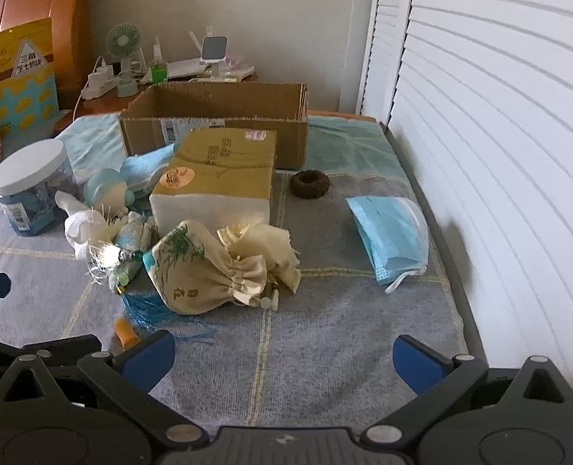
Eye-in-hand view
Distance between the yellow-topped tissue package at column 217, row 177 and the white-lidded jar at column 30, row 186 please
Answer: about 20 centimeters
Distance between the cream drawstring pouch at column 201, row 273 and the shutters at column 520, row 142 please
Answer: about 26 centimeters
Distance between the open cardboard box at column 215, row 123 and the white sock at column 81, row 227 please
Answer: about 18 centimeters
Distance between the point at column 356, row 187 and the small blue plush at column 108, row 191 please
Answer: about 26 centimeters
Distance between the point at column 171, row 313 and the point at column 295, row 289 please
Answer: about 10 centimeters
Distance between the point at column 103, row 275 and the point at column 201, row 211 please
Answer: about 11 centimeters
